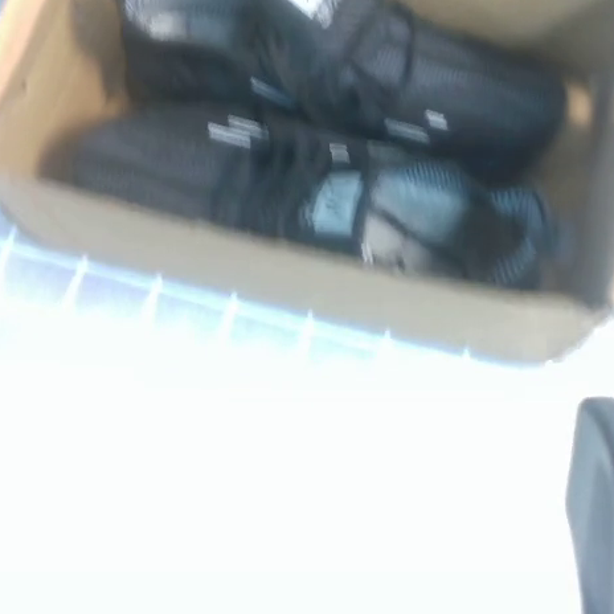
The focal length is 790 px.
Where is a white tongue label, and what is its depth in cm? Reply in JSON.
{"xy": [315, 5], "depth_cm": 42.6}
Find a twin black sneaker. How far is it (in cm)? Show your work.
Pixel: (330, 50)
Edge pixels: (121, 8), (564, 112)
Span in the image = √((564 − 121)² + (112 − 8)²) = 455 px
Physical span ≈ 25.6 cm
Distance from the camera = focal length × physical span / span in the image = 790 × 25.6 / 455 = 44.4 cm
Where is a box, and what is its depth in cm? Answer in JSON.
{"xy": [48, 77], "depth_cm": 43.5}
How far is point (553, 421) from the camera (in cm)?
45.8
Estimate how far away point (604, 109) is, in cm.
48.0
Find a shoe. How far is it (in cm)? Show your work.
Pixel: (271, 176)
Edge pixels: (90, 130), (549, 248)
Span in the image = √((549 − 90)² + (248 − 130)²) = 474 px
Physical span ≈ 26.0 cm
Distance from the camera = focal length × physical span / span in the image = 790 × 26.0 / 474 = 43.3 cm
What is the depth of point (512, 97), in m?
0.46
